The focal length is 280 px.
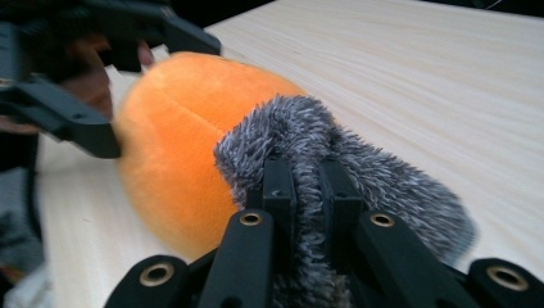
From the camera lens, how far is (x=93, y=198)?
25.0 cm

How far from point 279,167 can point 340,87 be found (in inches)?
9.95

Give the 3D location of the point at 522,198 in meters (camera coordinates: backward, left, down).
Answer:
(-0.189, -0.172, 0.030)

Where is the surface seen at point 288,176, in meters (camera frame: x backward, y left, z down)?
(-0.084, -0.005, 0.007)

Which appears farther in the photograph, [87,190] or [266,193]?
[87,190]

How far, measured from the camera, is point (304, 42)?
416 millimetres

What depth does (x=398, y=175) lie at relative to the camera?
105mm

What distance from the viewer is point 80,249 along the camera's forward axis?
21.2cm

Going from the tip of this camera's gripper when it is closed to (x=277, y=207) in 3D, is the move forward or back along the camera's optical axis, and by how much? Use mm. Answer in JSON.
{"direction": "back", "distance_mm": 40}

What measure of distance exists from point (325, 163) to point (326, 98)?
0.23 metres

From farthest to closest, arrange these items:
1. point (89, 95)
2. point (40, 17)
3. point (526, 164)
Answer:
point (526, 164), point (89, 95), point (40, 17)

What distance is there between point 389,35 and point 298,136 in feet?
1.20

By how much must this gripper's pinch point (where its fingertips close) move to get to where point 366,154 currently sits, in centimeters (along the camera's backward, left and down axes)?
(-0.2, -3.0, -0.6)

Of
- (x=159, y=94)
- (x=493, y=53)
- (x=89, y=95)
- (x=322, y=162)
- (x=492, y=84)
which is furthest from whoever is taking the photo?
(x=493, y=53)

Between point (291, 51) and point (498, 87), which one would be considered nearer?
point (498, 87)

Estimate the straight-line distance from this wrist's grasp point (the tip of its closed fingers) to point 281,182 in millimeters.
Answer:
33

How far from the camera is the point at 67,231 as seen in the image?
22.7cm

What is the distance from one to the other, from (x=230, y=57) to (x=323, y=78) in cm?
16.1

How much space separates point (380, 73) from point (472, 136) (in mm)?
128

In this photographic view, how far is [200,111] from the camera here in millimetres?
116

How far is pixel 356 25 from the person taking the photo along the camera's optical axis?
1.432ft

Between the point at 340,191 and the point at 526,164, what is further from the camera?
the point at 526,164

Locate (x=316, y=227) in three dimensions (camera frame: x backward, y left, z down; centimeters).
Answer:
(-8.1, -1.3, 2.2)

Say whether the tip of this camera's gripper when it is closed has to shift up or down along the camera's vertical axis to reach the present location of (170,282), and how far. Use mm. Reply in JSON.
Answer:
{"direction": "down", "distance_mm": 18}

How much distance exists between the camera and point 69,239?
0.22 m

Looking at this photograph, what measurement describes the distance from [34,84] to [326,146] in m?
0.12

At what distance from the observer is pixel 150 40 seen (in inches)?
6.64
